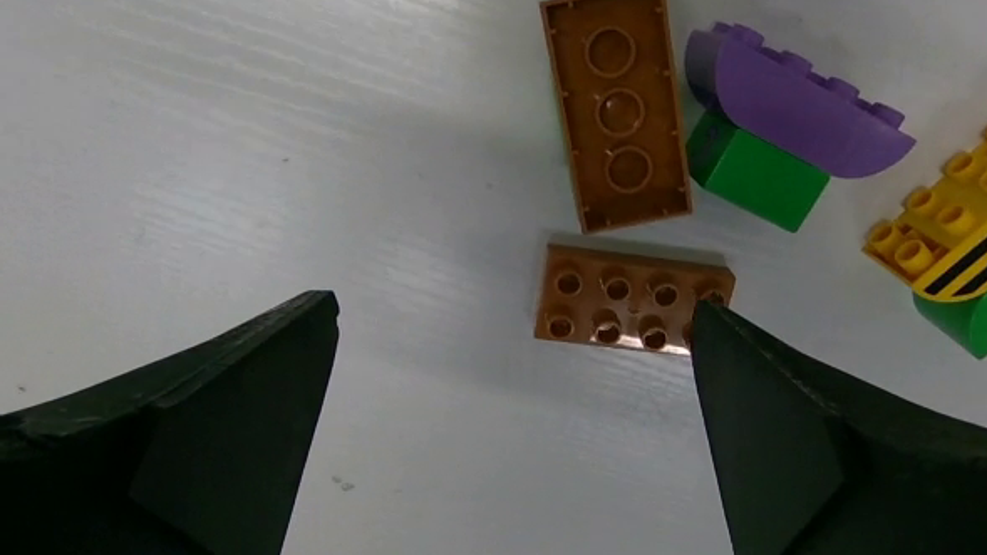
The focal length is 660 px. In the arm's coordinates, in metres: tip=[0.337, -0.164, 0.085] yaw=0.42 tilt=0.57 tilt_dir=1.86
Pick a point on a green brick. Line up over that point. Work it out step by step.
Green brick: at (739, 166)
Going straight down, the gripper lands at: (501, 221)
Error right in the picture ≈ 0.065 m
Error up in the picture ≈ 0.025 m
Picture right, in the arm's axes = (cos(yaw), sin(yaw)) = (cos(0.42), sin(0.42)) = (0.913, 0.408)
Picture up, in the arm's axes = (-sin(yaw), cos(yaw)) = (-0.408, 0.913)
Move = error right × picture right + error up × picture up = 0.065 × (0.913, 0.408) + 0.025 × (-0.408, 0.913) = (0.049, 0.049) m
New position = tip + move = (0.337, -0.164) + (0.049, 0.049) = (0.386, -0.115) m
Distance to move = √(0.049² + 0.049²) = 0.069 m
Lined up to begin with (within 0.02 m)? 0.069 ≥ 0.02, so no
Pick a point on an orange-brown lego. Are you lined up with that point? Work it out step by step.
Orange-brown lego: at (609, 36)
Going straight down, the gripper lands at: (501, 221)
Error right in the picture ≈ 0.027 m
Error up in the picture ≈ 0.059 m
Picture right, in the arm's axes = (cos(yaw), sin(yaw)) = (cos(0.42), sin(0.42)) = (0.913, 0.408)
Picture up, in the arm's axes = (-sin(yaw), cos(yaw)) = (-0.408, 0.913)
Move = error right × picture right + error up × picture up = 0.027 × (0.913, 0.408) + 0.059 × (-0.408, 0.913) = (0.001, 0.065) m
New position = tip + move = (0.337, -0.164) + (0.001, 0.065) = (0.338, -0.099) m
Distance to move = √(0.001² + 0.065²) = 0.065 m
Lined up (within 0.02 m)? 0.065 ≥ 0.02, so no
